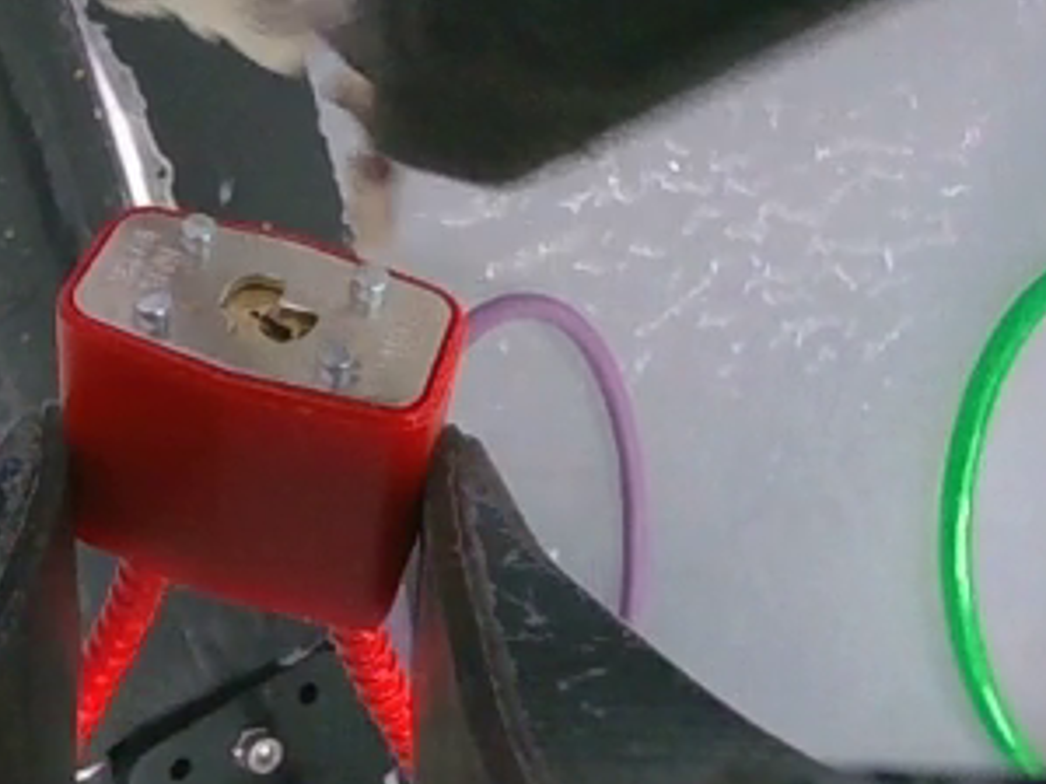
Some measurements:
Q1. Estimate the red padlock located at (264, 355)'s real width, not how big it looks in the image.
A. 122 mm
B. 62 mm
C. 32 mm
D. 239 mm
A1. C

Q2. Let me know the depth of the red padlock located at (264, 355).
A. 71 mm
B. 217 mm
C. 124 mm
A2. C

